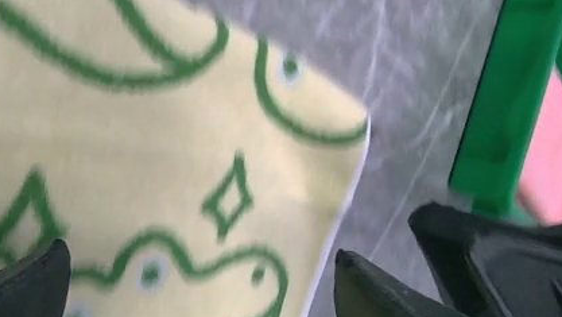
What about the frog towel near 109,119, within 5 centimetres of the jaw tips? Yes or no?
No.

